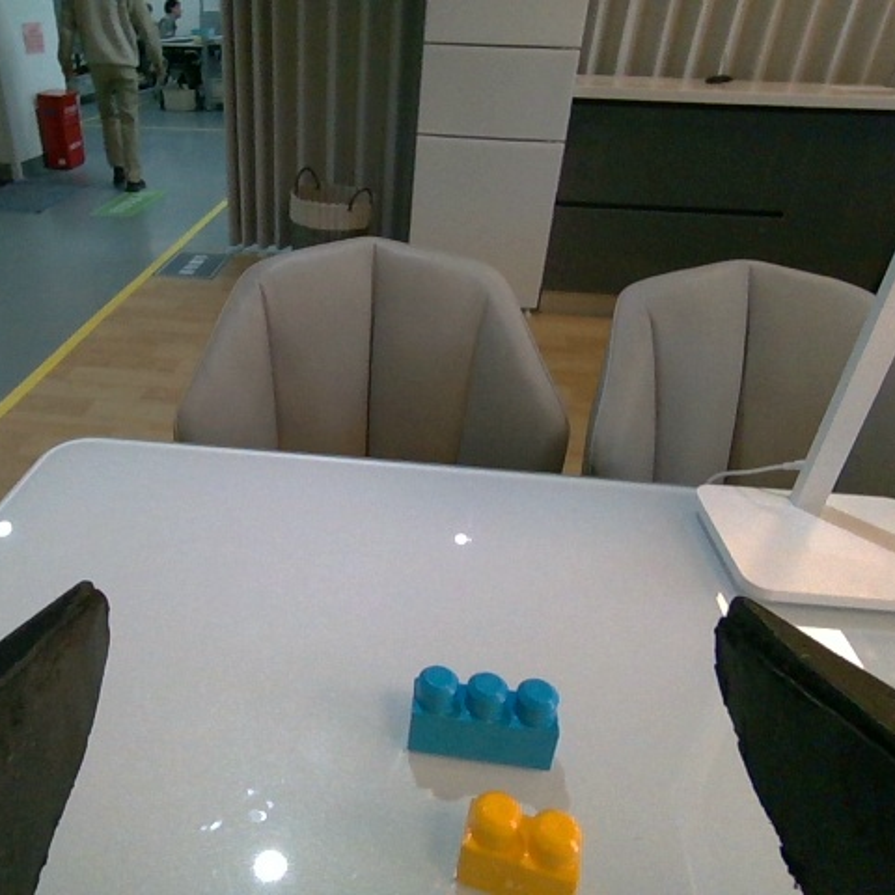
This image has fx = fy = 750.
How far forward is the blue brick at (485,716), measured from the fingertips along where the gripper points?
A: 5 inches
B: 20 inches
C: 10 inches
C
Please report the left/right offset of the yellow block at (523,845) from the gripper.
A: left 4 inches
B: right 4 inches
B
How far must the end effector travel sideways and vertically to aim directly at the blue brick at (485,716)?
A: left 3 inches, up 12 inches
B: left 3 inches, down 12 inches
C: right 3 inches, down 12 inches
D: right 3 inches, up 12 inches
C
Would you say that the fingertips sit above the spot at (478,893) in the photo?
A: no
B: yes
B
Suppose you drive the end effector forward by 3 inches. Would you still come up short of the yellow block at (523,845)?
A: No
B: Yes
B
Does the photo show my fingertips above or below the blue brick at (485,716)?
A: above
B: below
A
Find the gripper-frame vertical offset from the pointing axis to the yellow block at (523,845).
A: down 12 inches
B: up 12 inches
A
